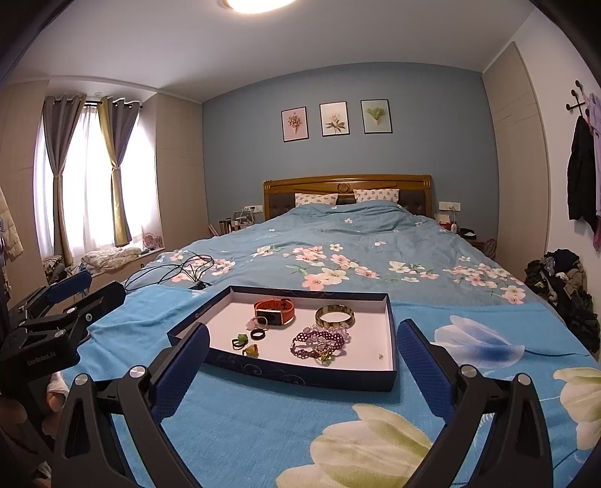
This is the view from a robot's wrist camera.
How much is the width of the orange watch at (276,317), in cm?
Around 6.2 centimeters across.

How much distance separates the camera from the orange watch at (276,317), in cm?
34.8 centimeters, roughly.

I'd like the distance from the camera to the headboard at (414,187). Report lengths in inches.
Depth: 78.8 inches.

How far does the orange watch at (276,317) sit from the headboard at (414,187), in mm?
Around 2166 millimeters.

